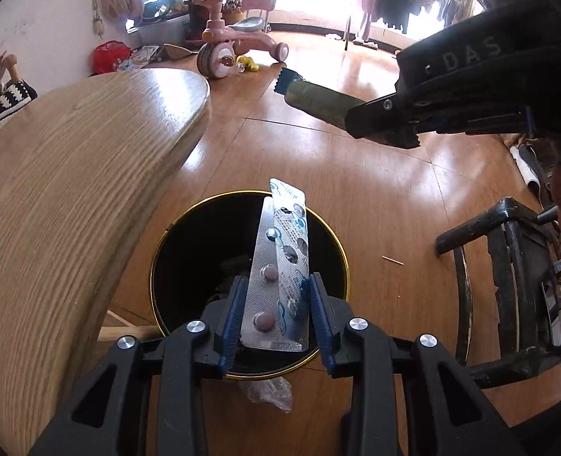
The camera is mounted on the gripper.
| the surface at (444,318) distance from viewpoint (centimeters) | 47 |
| the surface at (184,117) distance from viewpoint (centimeters) | 11 |
| the surface at (198,247) distance from viewpoint (centimeters) | 36 |
